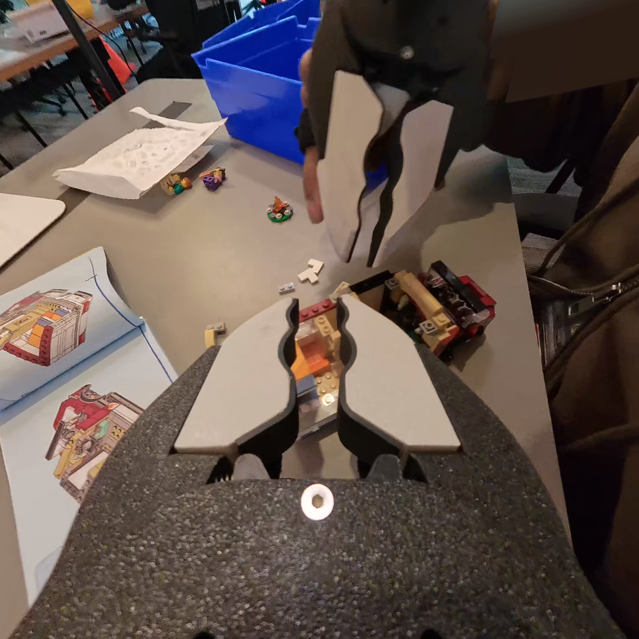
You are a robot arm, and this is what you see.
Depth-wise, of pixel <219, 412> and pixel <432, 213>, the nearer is pixel <219, 412>.
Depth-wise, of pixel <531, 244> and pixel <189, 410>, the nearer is pixel <189, 410>.
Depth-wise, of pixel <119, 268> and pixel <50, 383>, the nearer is pixel <50, 383>.
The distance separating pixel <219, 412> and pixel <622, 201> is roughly 30 centimeters.
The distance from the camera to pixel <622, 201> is 20 centimeters.
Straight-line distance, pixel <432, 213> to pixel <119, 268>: 37 centimeters.
